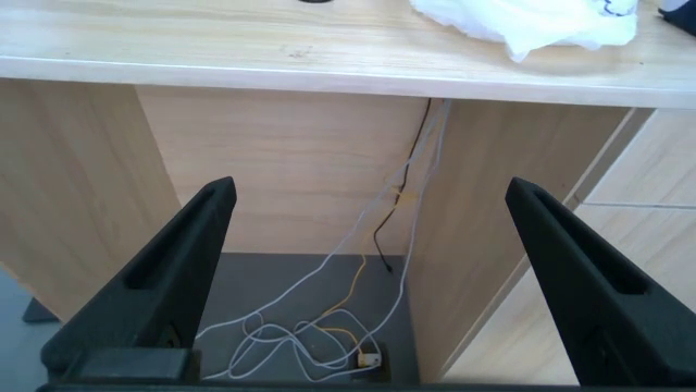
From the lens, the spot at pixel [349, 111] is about 94.4cm away.
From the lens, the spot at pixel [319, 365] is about 112.9cm away.
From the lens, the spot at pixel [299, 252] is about 137.9cm away.
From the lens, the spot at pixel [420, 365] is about 112.8cm away.
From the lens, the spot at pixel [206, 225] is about 10.6cm away.
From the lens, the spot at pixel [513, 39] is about 36.1cm away.
